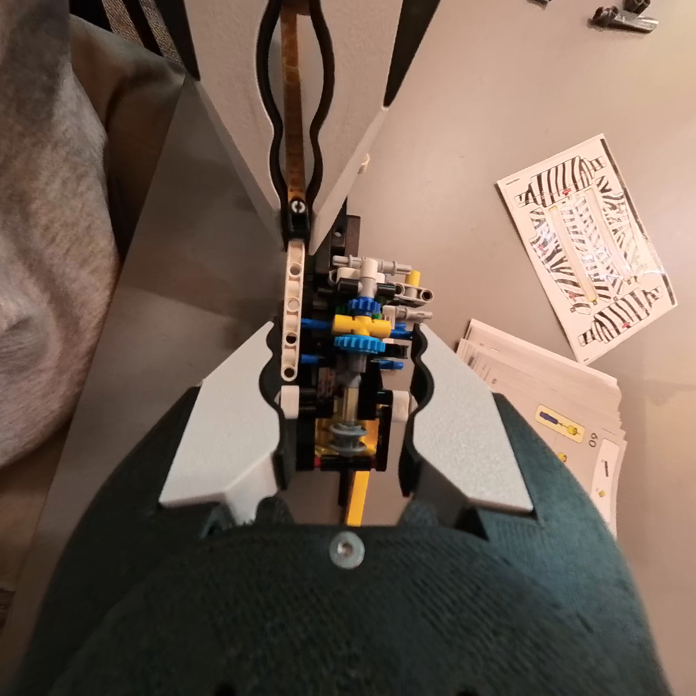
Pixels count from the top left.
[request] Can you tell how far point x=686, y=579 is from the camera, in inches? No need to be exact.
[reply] Approximately 9 inches.
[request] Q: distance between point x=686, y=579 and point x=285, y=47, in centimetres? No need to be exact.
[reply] Just about 43 centimetres.
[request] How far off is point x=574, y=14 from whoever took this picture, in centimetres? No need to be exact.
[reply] That's 22 centimetres.
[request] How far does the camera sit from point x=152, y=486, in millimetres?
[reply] The camera is 63 millimetres from point x=152, y=486.
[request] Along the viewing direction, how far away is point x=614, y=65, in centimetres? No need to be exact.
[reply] I'd estimate 23 centimetres.
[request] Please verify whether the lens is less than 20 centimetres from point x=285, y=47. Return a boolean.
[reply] True
